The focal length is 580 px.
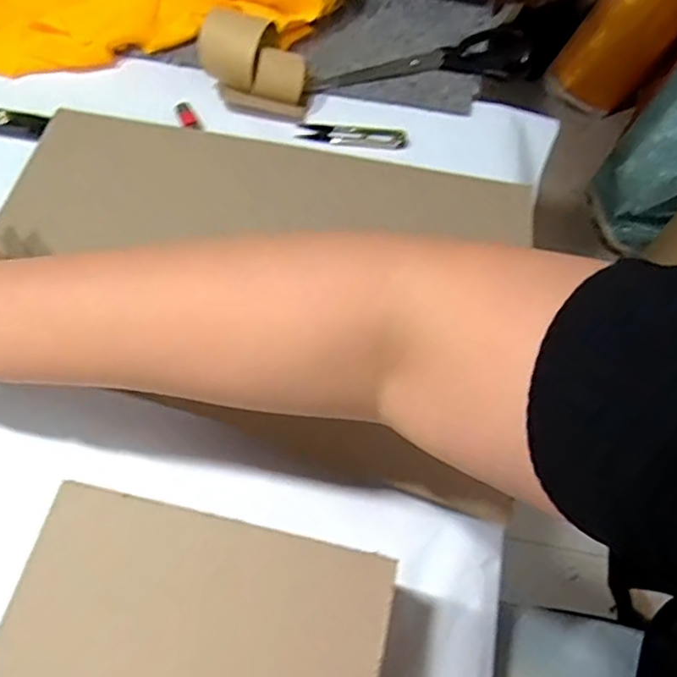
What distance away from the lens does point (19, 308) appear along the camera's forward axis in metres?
0.291

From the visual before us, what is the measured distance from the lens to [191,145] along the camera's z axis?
51.9 centimetres

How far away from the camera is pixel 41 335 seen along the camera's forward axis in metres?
0.290

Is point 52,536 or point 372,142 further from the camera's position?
point 372,142

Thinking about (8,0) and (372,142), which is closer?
(372,142)

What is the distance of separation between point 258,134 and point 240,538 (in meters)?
0.396

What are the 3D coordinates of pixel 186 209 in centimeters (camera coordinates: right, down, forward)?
(-13.5, -11.5, 51.8)

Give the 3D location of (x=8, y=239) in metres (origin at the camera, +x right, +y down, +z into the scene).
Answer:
(-0.261, -0.079, 0.460)

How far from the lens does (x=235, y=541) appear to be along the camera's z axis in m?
0.279

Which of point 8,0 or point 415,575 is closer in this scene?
point 415,575

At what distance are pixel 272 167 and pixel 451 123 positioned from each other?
0.179 m

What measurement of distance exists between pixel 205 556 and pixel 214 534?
0.011 m

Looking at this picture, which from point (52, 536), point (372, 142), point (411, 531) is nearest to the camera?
point (52, 536)

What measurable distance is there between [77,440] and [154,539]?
0.164 meters

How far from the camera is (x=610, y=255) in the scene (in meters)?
1.372

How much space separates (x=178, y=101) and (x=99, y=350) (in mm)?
349

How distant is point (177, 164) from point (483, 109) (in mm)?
291

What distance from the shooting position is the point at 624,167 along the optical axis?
1.250m

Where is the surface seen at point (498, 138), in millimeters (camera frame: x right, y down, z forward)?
(153, -192, 559)

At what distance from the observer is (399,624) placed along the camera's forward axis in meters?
0.361

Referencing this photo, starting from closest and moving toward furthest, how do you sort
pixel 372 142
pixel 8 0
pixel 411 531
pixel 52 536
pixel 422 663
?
pixel 52 536 → pixel 422 663 → pixel 411 531 → pixel 372 142 → pixel 8 0

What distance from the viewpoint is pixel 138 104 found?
0.554 meters

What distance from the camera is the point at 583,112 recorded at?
152.1 centimetres
